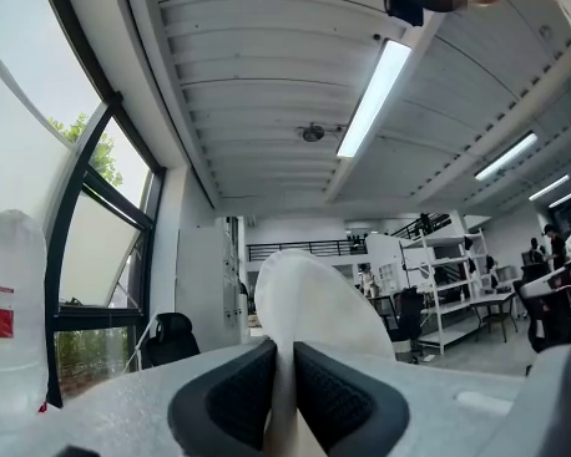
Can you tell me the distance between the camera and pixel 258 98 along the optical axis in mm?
1607

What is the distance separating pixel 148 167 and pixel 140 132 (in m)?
0.389

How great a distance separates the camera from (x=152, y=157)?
163.6cm

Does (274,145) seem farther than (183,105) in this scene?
Yes

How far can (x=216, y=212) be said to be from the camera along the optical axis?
120.51 inches

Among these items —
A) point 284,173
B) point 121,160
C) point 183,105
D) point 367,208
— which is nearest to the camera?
point 121,160

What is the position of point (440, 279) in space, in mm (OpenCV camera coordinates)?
(3512, 1073, 3430)

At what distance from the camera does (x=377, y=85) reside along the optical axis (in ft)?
3.832

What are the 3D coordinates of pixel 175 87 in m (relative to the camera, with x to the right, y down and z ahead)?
(-0.882, -1.172, 1.226)

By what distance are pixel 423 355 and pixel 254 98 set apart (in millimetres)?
3991

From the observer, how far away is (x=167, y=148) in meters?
1.609

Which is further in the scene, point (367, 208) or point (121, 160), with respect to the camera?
point (367, 208)

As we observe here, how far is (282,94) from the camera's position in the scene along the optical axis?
1578mm

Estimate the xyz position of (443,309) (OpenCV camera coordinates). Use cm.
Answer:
(259.0, 125.9, 235.8)

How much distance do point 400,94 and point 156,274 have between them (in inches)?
115.11

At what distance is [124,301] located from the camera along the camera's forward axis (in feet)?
3.832

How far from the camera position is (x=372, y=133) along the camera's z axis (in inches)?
68.45

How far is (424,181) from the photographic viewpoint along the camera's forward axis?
3026 mm

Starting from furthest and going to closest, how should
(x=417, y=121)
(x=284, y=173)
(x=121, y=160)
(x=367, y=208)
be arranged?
(x=367, y=208)
(x=284, y=173)
(x=417, y=121)
(x=121, y=160)

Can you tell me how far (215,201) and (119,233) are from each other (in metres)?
1.781

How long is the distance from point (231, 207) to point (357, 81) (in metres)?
2.490

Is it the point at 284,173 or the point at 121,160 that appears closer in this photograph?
the point at 121,160

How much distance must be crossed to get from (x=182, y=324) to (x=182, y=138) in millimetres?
1687
